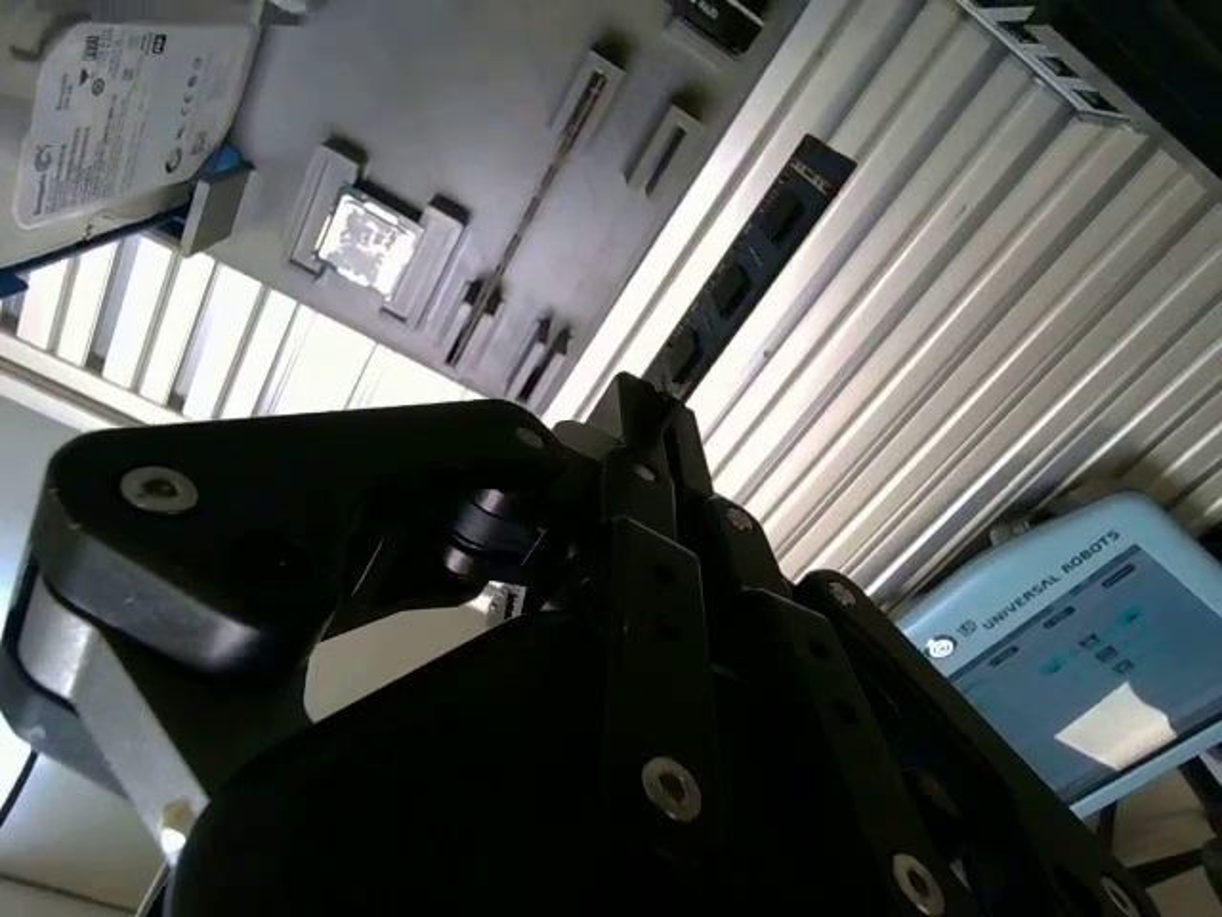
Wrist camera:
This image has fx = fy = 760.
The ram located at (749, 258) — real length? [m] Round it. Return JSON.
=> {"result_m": 0.05}
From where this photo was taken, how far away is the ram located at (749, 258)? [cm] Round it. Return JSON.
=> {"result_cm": 14}
